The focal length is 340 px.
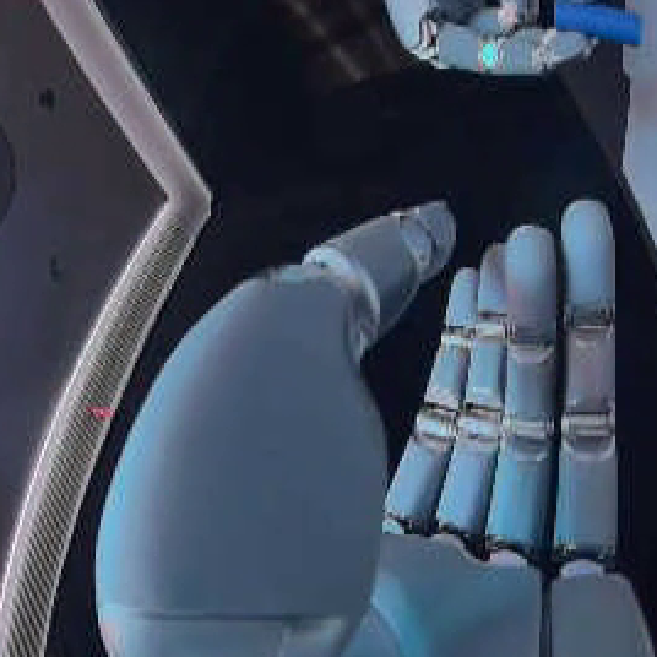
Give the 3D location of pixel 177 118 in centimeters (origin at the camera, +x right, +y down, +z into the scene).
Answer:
(-80.6, -87.3, 151.8)

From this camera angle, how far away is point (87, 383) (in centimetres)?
119.8

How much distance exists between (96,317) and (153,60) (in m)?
1.004

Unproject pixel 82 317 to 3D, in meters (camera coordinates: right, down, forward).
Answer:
(-1.048, -0.042, 1.193)

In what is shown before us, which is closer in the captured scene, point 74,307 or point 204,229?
point 74,307

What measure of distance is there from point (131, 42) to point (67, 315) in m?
1.068

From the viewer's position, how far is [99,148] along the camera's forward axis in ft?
3.966

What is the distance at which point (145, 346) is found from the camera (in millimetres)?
1413

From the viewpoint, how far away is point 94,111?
1166mm

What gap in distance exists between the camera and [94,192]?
3.981 feet

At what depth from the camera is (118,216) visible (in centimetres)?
131.1

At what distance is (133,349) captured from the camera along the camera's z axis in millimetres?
1368

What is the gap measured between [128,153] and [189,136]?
0.361 m

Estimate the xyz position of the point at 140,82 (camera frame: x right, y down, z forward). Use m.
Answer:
(-0.949, -0.967, 1.334)

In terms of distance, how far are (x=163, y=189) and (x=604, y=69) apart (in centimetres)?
169.2

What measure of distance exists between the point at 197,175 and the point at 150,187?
27.6 cm

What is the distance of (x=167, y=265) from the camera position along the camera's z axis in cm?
150.6

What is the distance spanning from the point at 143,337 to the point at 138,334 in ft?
0.085

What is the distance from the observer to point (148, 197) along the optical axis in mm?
1416
